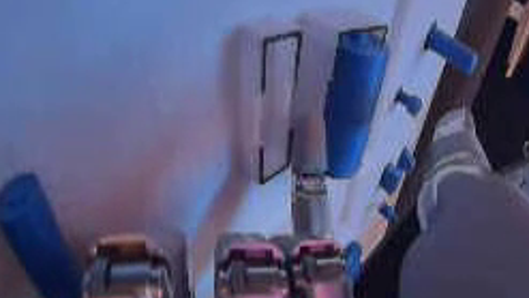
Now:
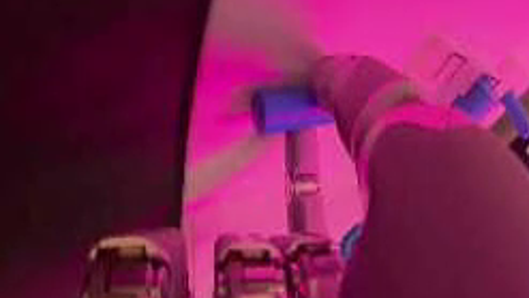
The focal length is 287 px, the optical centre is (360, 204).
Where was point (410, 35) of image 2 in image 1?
[192, 63]
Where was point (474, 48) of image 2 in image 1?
[330, 8]
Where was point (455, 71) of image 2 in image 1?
[295, 58]
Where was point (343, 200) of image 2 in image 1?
hidden
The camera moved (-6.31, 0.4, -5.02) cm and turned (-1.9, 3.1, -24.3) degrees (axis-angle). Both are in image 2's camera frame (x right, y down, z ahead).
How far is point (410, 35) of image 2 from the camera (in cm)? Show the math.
Match in image 1: (192, 63)
Lens distortion: too large to triangulate
Depth by eye ≈ 12.8 cm
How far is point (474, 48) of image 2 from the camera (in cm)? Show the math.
Match in image 1: (330, 8)
Lens distortion: too large to triangulate
Depth by eye ≈ 17.1 cm
